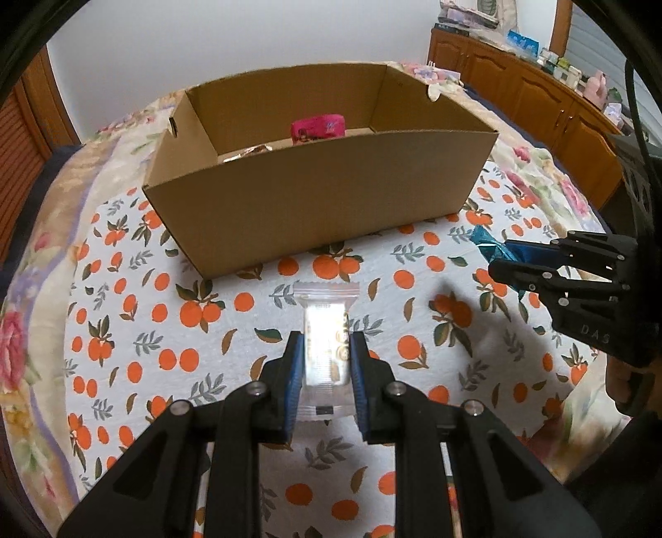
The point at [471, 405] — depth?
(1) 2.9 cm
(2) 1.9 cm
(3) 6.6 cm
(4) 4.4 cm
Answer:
(3)
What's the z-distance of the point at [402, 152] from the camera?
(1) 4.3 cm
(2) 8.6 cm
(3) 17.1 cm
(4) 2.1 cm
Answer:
(3)
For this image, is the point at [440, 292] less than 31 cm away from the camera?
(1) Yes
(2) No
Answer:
(1)
